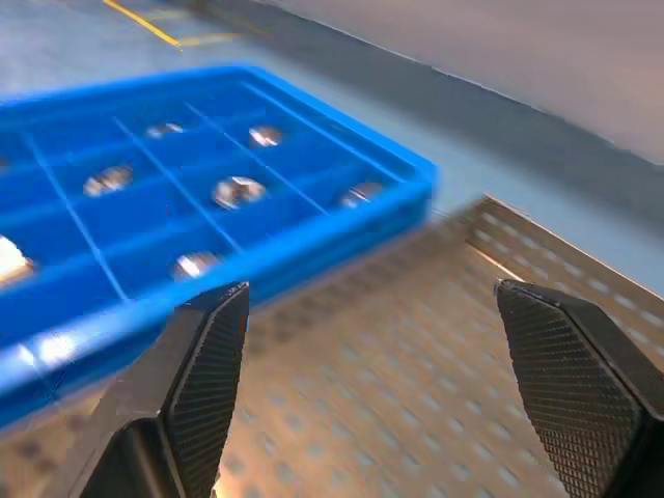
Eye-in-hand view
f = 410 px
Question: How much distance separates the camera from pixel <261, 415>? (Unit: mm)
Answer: 194 mm

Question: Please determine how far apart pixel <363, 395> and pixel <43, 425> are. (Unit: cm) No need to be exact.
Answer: 14 cm

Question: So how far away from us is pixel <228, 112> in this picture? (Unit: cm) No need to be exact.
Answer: 39 cm

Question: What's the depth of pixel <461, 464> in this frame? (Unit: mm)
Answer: 183 mm

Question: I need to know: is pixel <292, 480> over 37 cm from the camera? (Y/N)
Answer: N

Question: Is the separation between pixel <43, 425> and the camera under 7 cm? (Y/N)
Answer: N

